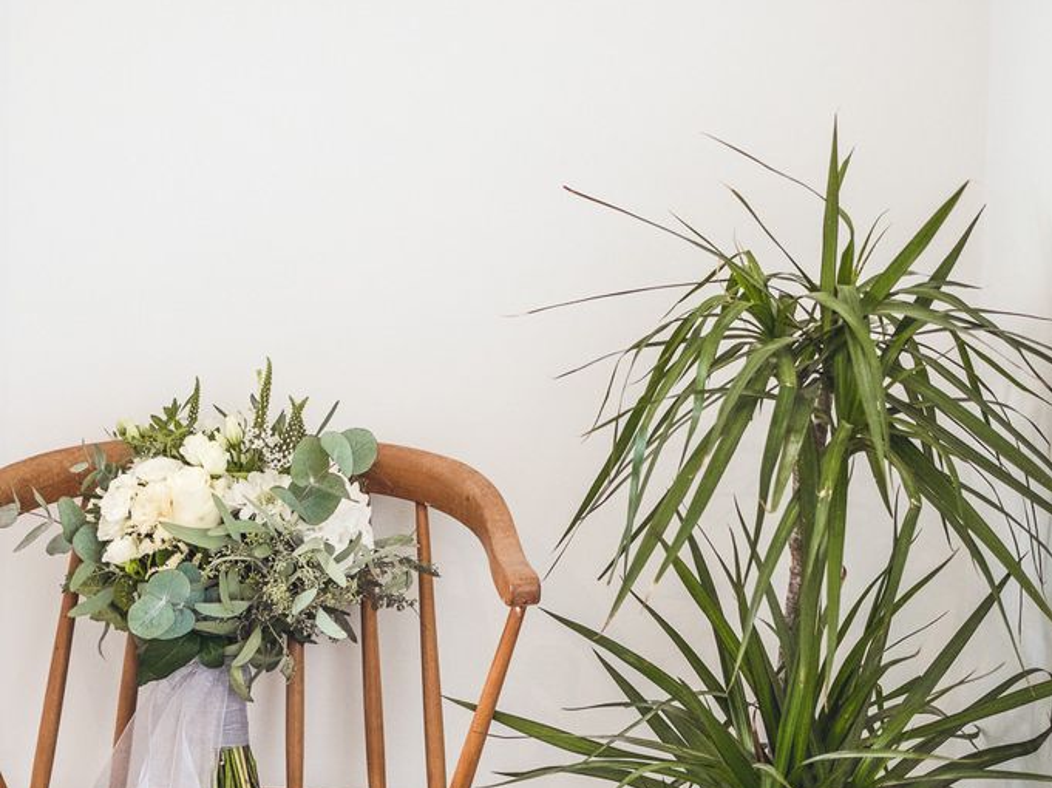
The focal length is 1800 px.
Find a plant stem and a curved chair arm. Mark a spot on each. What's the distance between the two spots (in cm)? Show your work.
Plant stem: at (799, 527), depth: about 157.4 cm
Curved chair arm: at (464, 507), depth: about 171.1 cm
Offset across the image: about 30.4 cm
Depth offset = 171.1 - 157.4 = 13.7 cm
Straight-line distance = sqrt(offset across the image^2 + depth offset^2) = sqrt(30.4^2 + 13.7^2) = 33.3 cm
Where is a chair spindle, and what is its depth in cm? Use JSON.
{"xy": [431, 671], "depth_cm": 177.0}
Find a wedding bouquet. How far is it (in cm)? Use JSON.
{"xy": [227, 557], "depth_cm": 156.9}
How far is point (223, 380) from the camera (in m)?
1.910
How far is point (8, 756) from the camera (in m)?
1.933
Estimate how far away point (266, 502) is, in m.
1.602
